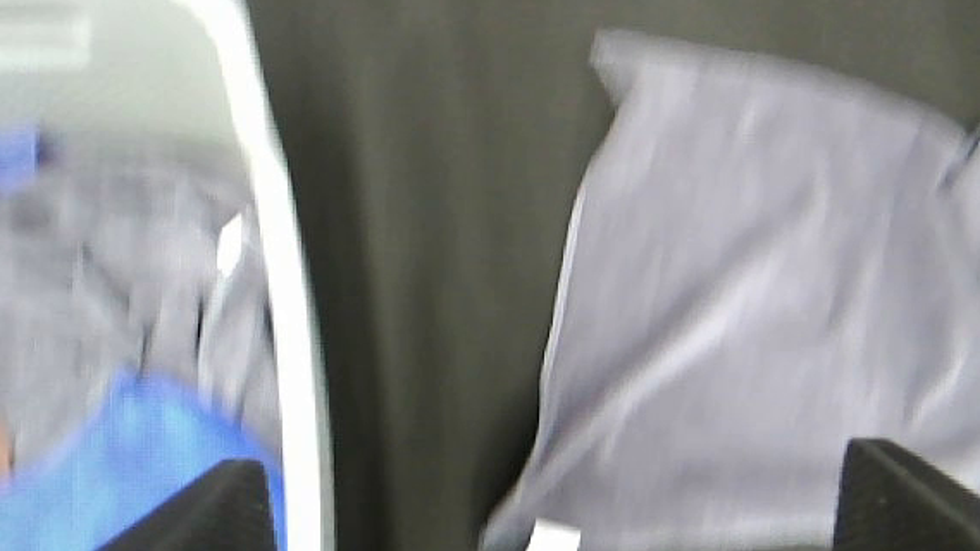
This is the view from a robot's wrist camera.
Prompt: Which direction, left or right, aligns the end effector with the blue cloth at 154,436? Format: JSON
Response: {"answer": "left"}

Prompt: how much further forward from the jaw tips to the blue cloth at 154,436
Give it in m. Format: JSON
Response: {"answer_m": 0.244}

